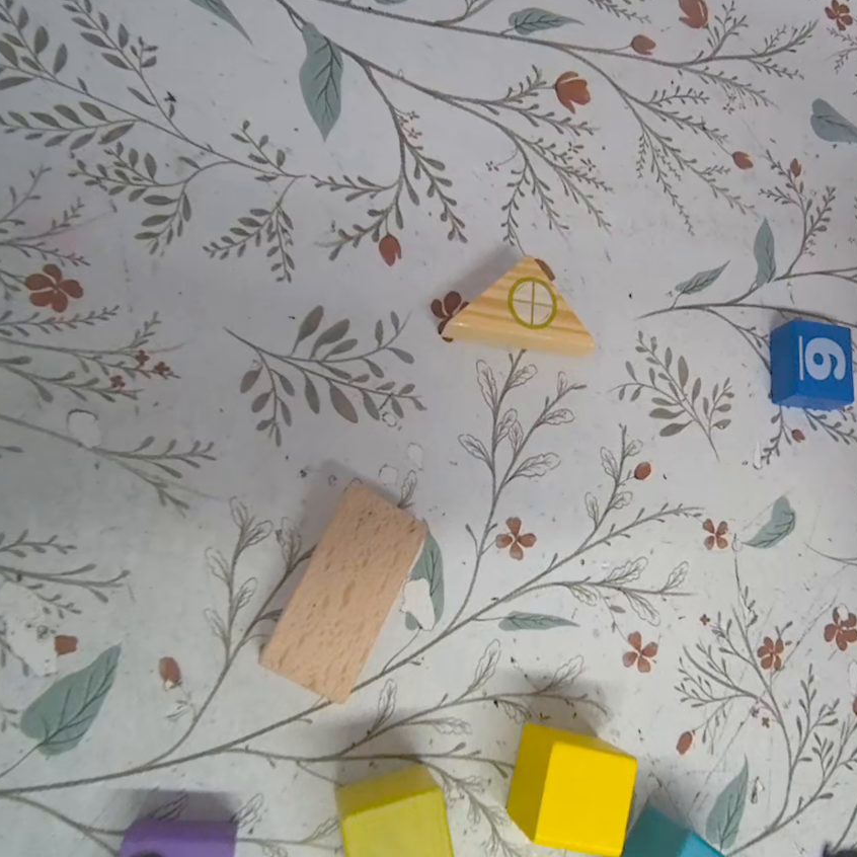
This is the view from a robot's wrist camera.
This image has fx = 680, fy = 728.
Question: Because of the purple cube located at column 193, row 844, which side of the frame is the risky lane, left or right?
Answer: left

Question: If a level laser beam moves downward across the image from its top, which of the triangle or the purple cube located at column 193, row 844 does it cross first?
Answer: the triangle

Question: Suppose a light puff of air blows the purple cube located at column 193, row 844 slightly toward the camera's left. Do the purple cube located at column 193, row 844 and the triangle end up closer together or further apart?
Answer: further apart

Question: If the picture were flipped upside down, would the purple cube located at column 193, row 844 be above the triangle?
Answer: yes

